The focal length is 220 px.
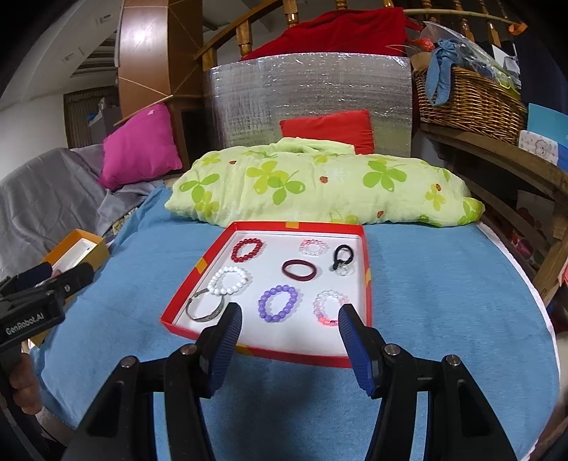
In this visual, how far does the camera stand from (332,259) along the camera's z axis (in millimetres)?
356

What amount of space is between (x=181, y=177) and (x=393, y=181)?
1.757ft

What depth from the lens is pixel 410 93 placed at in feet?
2.156

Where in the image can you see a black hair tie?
(342, 256)

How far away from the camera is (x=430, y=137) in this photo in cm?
73.5

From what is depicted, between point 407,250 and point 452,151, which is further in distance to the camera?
point 452,151

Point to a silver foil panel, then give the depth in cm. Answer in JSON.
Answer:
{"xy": [312, 99], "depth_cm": 82.2}

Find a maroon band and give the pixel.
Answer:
(299, 270)

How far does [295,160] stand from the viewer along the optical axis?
1.642 ft

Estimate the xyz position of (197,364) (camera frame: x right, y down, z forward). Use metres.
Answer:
(-0.035, 0.044, 0.070)

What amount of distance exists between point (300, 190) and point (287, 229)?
9.8cm

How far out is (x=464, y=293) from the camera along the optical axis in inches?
10.25

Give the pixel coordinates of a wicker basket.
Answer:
[468, 99]

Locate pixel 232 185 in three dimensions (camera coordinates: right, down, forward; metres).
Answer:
(-0.133, -0.152, 0.493)

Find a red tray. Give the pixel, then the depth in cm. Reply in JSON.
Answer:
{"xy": [366, 280], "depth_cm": 29.1}

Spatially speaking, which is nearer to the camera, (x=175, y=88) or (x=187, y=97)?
(x=175, y=88)

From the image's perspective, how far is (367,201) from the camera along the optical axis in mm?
423

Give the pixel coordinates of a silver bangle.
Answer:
(205, 307)

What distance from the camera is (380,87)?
2.312ft

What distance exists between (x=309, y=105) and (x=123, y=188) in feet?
2.895

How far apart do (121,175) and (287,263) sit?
78.6 cm

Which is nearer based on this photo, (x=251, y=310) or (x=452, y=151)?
(x=251, y=310)

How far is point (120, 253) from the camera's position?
458 mm
